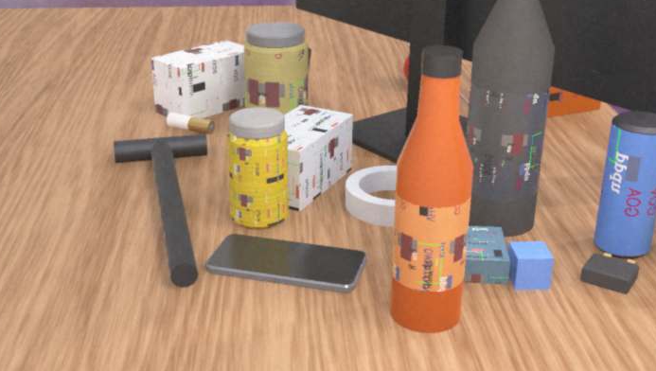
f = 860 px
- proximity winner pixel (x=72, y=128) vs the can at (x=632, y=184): The can at (x=632, y=184)
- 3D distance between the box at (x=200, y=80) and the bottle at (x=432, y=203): 56.6 cm
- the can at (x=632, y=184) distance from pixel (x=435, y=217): 23.4 cm
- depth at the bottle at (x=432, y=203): 66.3 cm
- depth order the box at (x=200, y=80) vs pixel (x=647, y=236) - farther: The box at (x=200, y=80)
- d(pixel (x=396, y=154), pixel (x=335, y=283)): 30.4 cm
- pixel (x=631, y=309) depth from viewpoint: 74.8 cm
